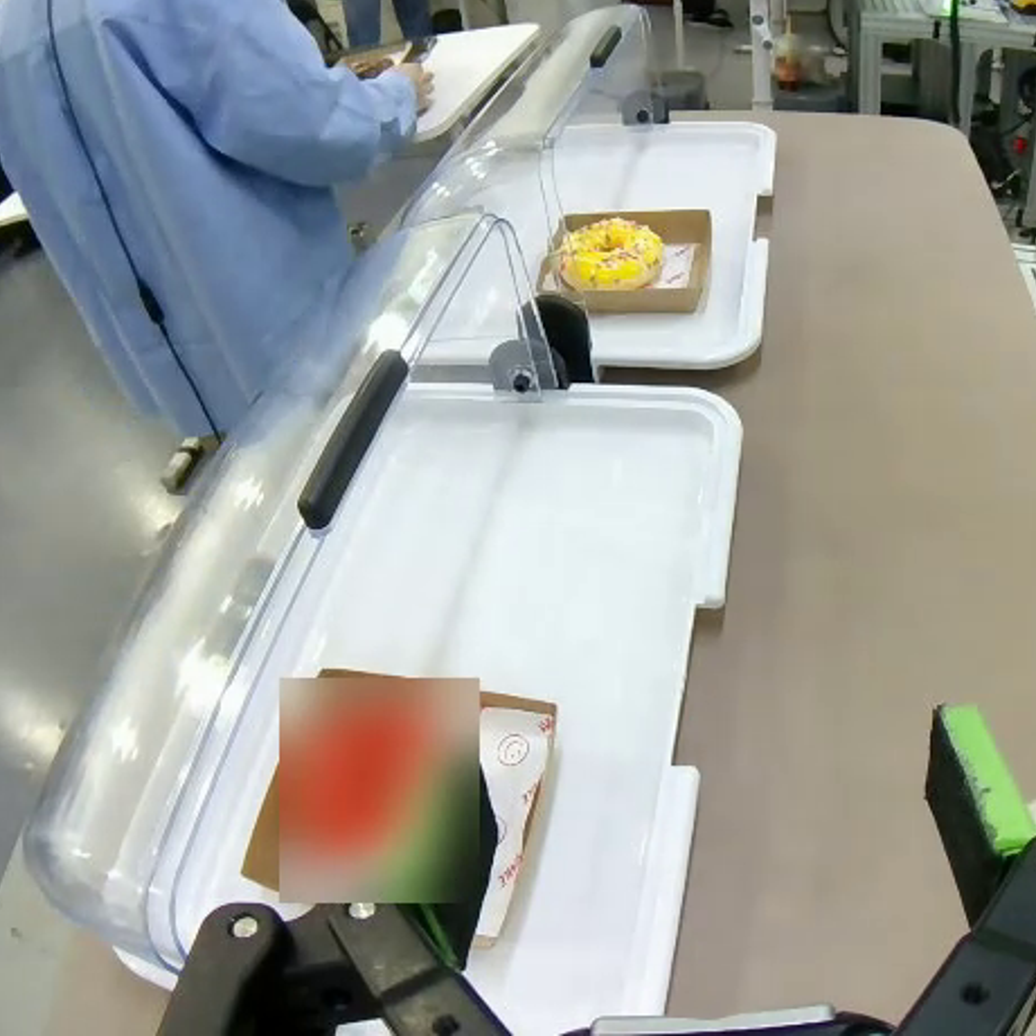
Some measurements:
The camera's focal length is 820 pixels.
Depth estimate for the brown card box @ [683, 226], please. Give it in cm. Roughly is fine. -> 78 cm.
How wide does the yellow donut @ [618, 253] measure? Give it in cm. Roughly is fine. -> 9 cm.
